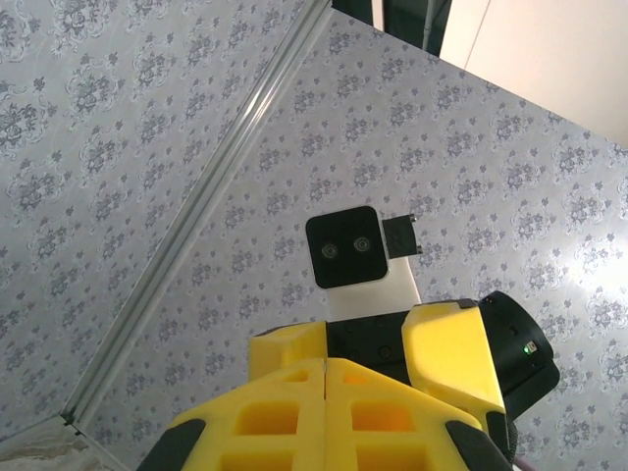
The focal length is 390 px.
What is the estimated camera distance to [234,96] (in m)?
0.69

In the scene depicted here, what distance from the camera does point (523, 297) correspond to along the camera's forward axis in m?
0.65

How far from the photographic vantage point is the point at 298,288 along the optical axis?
0.72 m

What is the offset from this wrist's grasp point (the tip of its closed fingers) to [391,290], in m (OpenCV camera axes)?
(0.037, -0.006, 0.114)

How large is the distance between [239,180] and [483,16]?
217.6cm

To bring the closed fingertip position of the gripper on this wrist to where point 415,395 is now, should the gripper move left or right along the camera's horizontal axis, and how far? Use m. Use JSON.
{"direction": "right", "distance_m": 0.017}

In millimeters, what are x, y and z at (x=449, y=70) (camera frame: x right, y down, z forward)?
(236, -299, 689)

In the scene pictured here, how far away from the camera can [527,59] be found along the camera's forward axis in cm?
224.2

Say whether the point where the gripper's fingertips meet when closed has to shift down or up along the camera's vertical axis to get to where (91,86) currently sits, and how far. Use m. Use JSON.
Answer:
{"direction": "up", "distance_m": 0.204}

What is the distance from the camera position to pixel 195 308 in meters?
0.75

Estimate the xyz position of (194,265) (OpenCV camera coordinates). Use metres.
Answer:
(-0.243, 0.058, 0.756)

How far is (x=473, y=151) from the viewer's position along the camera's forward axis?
26.56 inches

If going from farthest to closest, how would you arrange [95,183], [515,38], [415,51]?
1. [515,38]
2. [415,51]
3. [95,183]

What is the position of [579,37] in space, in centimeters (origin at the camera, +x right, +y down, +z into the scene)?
(134.5, -102.4, 196.5)

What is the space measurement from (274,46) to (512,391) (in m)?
0.68

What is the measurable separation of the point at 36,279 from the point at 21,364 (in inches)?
6.48

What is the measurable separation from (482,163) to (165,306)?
2.146ft

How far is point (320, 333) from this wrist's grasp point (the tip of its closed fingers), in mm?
82

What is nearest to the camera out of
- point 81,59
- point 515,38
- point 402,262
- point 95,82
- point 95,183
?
point 402,262

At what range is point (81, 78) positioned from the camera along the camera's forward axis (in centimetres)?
41.5

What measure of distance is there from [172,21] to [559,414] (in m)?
0.82

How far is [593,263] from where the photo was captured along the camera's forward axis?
63.0 cm

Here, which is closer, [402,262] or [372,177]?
[402,262]

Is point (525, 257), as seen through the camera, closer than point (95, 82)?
No

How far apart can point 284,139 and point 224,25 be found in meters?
0.23

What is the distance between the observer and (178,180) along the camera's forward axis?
2.207ft
